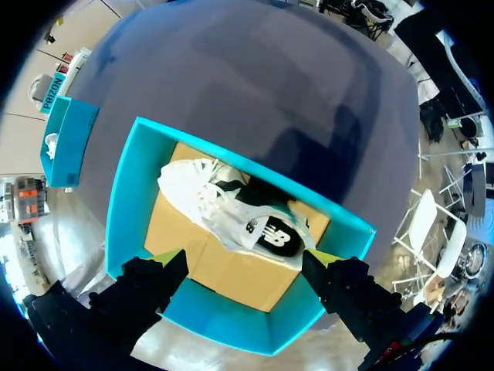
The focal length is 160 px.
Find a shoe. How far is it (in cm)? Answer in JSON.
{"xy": [206, 189], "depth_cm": 23.3}
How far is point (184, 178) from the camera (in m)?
0.240
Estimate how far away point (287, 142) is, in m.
0.303
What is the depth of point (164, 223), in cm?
32.8
